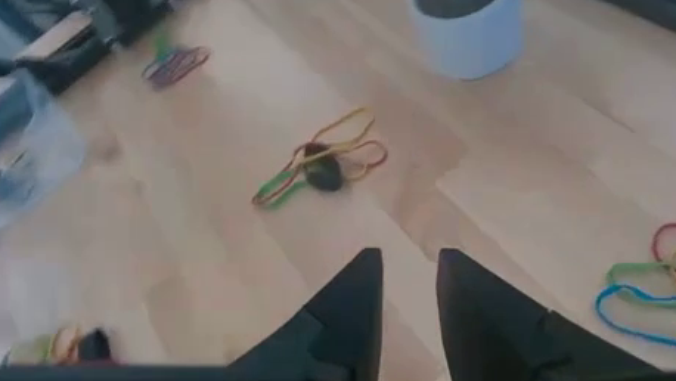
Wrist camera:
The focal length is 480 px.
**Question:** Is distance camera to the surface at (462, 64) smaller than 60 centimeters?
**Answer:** Yes

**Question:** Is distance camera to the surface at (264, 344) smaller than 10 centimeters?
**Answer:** Yes

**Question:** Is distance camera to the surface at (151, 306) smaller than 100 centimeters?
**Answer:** Yes

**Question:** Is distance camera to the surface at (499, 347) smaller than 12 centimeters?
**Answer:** Yes

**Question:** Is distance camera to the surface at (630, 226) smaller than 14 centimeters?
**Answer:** No

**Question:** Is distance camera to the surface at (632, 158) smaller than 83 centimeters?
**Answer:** Yes

